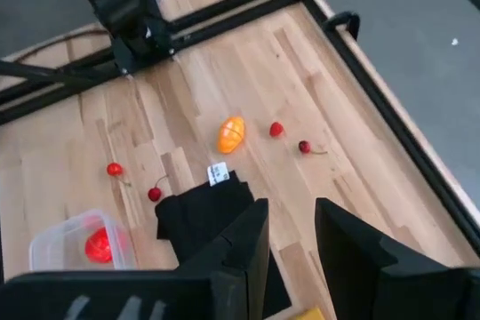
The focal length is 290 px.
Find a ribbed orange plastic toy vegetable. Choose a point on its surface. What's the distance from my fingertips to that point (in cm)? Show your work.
Where the fingertips would meet: pixel (295, 210), depth ≈ 10.9 cm
Ribbed orange plastic toy vegetable: pixel (231, 132), depth ≈ 52.0 cm
Ahead = object depth − fingertip depth = 52.0 − 10.9 = 41.1 cm
Right of the fingertips ≈ -7.5 cm
Down from the fingertips ≈ -7.1 cm
Straight-line distance = √(ahead² + right² + down²) = √(41.1² + (-7.5)² + (-7.1)²) = 42.4 cm
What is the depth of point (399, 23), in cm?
165.8
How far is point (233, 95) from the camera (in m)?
0.578
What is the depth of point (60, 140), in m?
0.579
